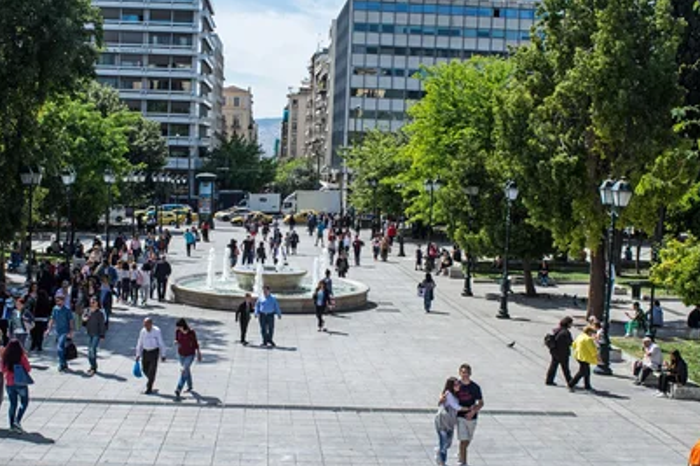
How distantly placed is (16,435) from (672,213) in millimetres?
29376

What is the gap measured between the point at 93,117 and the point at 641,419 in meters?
35.9

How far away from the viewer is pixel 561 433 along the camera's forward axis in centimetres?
1507

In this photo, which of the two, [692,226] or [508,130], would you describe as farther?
[692,226]

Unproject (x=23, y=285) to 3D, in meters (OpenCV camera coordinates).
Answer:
(-11.01, 1.76, 31.07)

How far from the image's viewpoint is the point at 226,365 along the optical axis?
63.4ft

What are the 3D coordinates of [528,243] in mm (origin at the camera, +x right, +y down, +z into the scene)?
(6233, 374, 33406)

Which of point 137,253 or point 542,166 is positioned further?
point 137,253

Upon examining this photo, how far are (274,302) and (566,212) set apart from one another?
402 inches

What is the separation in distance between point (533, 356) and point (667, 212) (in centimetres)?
1753

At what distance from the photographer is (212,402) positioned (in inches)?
627

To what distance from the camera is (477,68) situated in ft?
153

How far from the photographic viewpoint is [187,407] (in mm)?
15487

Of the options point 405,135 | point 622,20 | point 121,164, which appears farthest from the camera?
point 405,135

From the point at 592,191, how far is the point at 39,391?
17001mm

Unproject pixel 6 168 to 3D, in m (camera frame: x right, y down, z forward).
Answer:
(-9.66, -1.82, 25.89)

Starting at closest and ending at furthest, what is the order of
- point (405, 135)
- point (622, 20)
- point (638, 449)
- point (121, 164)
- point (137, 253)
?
point (638, 449) < point (622, 20) < point (137, 253) < point (121, 164) < point (405, 135)

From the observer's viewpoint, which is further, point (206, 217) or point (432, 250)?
point (206, 217)

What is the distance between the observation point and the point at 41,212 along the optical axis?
40895mm

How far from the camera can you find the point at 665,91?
26.6 meters

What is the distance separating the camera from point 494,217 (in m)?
33.7

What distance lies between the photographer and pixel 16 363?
1333 cm

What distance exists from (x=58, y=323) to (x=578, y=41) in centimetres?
1686
